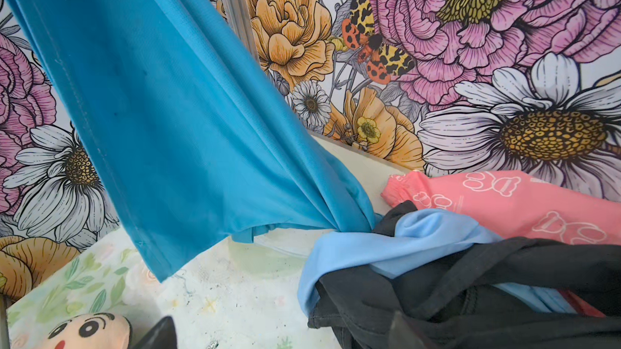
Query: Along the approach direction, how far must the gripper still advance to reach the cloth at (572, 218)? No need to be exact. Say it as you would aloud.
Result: Eight inches
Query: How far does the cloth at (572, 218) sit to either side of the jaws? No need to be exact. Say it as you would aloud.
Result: Fifteen inches to the right
